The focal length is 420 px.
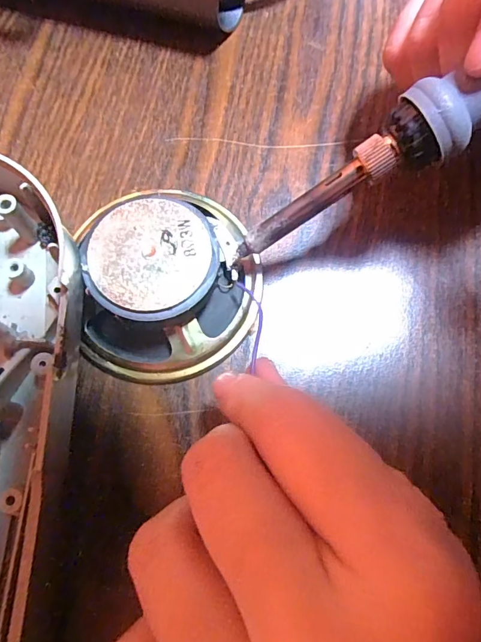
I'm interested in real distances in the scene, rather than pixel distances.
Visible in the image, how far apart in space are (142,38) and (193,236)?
11.7 cm

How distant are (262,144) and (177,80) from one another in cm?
4.9

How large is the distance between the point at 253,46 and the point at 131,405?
0.552ft

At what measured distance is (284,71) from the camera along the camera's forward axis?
19.0 centimetres

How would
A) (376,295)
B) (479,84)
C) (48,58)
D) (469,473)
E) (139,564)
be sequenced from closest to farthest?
(139,564) → (479,84) → (469,473) → (376,295) → (48,58)

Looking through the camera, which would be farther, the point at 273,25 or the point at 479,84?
the point at 273,25

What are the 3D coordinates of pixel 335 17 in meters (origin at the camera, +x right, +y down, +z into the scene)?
(0.045, -0.145, 0.201)

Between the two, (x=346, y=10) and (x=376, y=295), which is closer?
(x=376, y=295)

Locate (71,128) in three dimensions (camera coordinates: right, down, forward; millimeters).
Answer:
(-71, -81, 177)

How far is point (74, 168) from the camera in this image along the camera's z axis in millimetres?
171

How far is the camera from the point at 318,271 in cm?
16.3

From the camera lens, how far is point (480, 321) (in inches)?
6.23

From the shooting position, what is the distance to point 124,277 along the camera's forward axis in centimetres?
13.2

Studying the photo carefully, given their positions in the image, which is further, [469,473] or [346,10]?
[346,10]

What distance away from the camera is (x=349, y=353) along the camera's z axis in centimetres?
15.4

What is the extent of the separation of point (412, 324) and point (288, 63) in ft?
0.428

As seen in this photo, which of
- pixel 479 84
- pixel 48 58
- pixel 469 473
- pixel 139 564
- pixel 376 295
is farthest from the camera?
pixel 48 58

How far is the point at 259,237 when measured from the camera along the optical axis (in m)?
0.138

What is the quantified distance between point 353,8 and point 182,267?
0.546 ft

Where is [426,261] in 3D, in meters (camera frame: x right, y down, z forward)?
(0.073, -0.023, 0.165)

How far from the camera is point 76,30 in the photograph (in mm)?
192

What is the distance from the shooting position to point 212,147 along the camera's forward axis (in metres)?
0.176

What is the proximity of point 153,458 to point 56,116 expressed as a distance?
0.146 m
